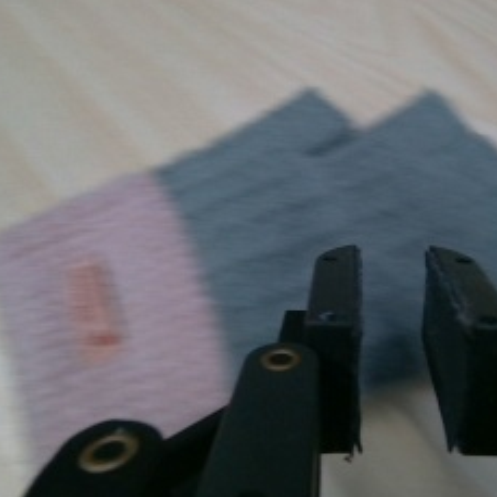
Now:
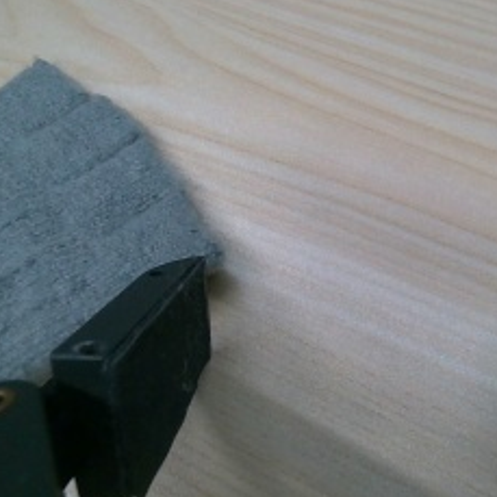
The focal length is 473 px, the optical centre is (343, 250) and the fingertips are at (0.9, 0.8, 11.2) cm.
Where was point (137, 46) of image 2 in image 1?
out of view
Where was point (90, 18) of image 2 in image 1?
[456, 52]
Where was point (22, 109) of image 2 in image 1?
[421, 133]
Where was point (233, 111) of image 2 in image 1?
out of view
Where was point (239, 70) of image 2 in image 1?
out of view
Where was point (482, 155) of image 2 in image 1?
out of view
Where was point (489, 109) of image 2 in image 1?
out of view
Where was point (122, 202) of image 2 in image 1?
out of view
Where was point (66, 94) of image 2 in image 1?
[454, 127]
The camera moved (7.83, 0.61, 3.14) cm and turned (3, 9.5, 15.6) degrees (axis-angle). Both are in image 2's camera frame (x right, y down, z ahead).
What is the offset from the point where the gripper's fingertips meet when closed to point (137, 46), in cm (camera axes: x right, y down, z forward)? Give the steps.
Match in image 1: out of view, so can't triangulate
Estimated depth ≈ 15.2 cm
Right of the camera = (x - centre x) × depth / focal length = (137 - 343) × 15.2 / 473 = -6.6 cm
Down from the camera = (y - centre y) × depth / focal length = (46 - 250) × 15.2 / 473 = -6.6 cm
From the fingertips = (right, down, depth) - fingertips = (-6.6, -6.6, 15.2) - (0.9, 0.8, 11.2) = (-7.5, -7.4, 4.0) cm
Is that point where the fingertips would close? no
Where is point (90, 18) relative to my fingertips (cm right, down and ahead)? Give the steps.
Match in image 1: (456, 52)
Lens distortion: small
With the camera's turn undone = (456, 52) rotated by (-3, -9.5, -15.6) degrees = (323, 71)
Shift in x = 323 - 90 = 233 px
Pixels from centre = 323 - 343 = -20 px
Depth = (focal length × move right - pixels from centre × move ahead) / shift = (473 × 7.83 - (-20) × 3.14) / 233 = (3703.59 - (-62.8)) / 233 = 3766.39 / 233 = 16.2 cm
Right of the camera = (x - centre x) × depth / focal length = (90 - 343) × 16.2 / 473 = -8.7 cm
Down from the camera = (y - centre y) × depth / focal length = (18 - 250) × 16.2 / 473 = -7.9 cm
From the fingertips = (right, down, depth) - fingertips = (-8.7, -7.9, 16.2) - (0.9, 0.8, 11.2) = (-9.6, -8.7, 5.0) cm
Is that point where the fingertips would close? no
